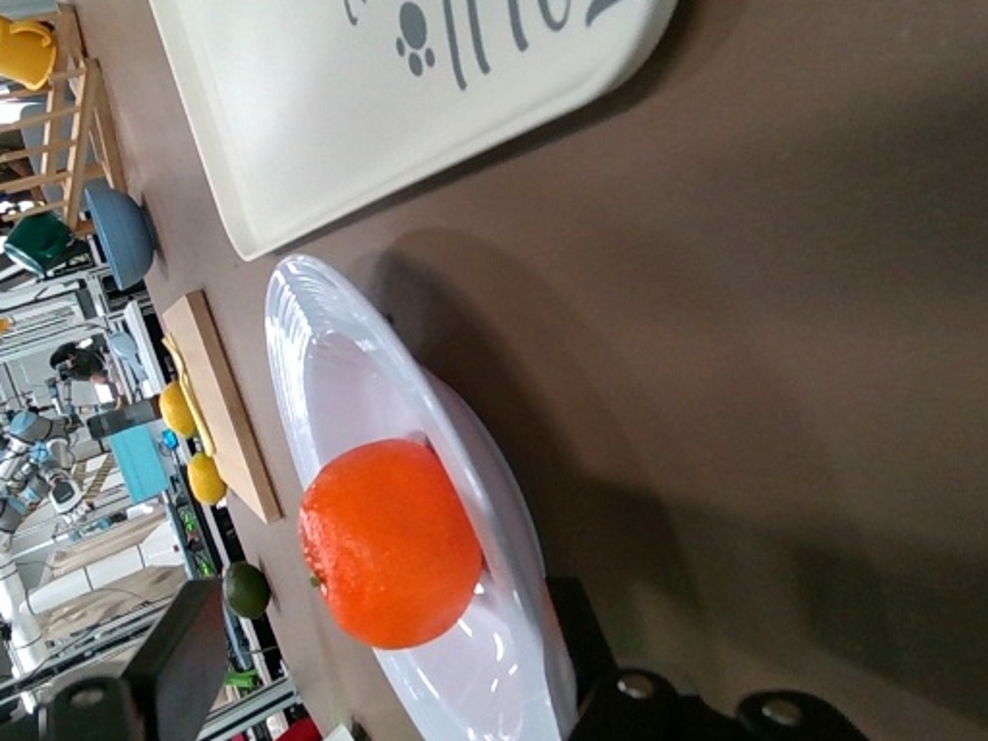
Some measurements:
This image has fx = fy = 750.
Operator: The gripper must shift which way to line up with the white plate at pixel (490, 691), left or right?
Robot: Right
Operator: How big is the gap between the gripper tips and the orange at pixel (385, 533) in millimetres? Roughly is fine. Say it as you would aloud.
Robot: Seventy-five millimetres
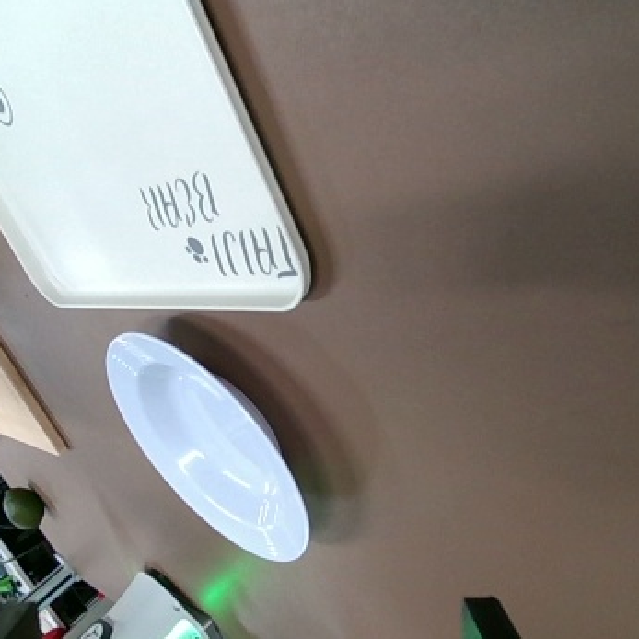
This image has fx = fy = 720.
Operator: The gripper must shift which way to line up with the white plate at pixel (205, 437), left or right?
Robot: Left
